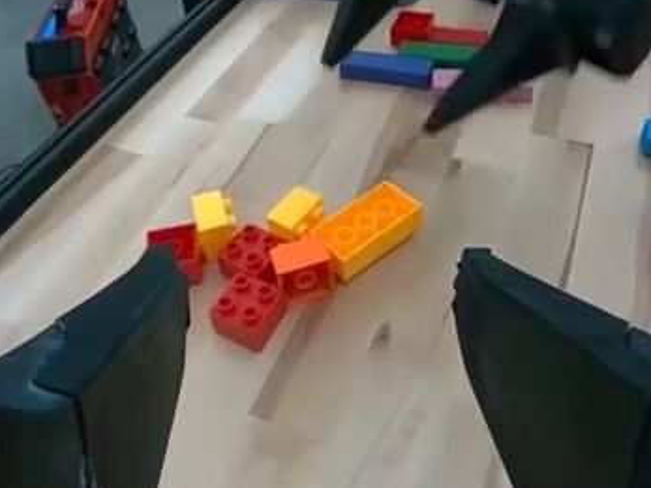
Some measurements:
1. If the gripper moves 16 cm in the direction it points, is it still short of the small yellow block at pixel [297, 211], or not?
yes
